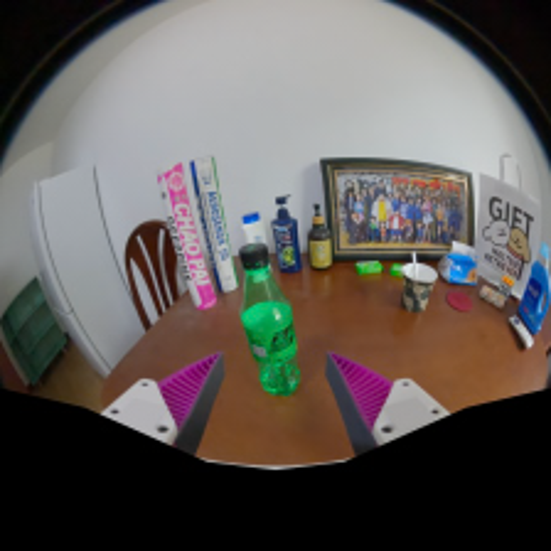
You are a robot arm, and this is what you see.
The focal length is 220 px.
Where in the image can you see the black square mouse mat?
not in frame
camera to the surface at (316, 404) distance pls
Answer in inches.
11.4
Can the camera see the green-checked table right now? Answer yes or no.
no
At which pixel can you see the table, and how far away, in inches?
(370, 333), 16.1 in
